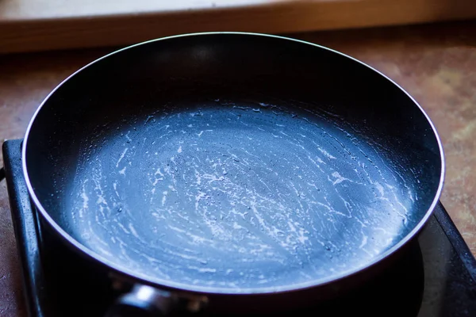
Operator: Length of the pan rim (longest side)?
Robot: 22.8 cm
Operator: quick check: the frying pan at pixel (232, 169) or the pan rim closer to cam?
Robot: The pan rim
